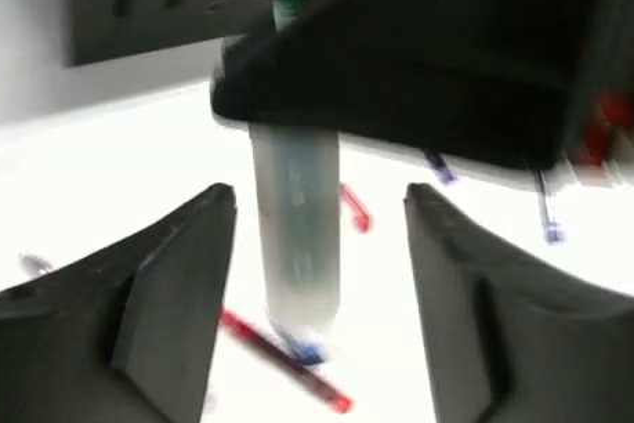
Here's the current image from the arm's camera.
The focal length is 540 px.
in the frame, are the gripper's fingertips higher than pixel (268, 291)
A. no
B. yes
B. yes
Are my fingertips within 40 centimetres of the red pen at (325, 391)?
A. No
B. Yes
B. Yes
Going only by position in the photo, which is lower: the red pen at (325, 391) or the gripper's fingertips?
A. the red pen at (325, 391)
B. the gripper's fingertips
A. the red pen at (325, 391)
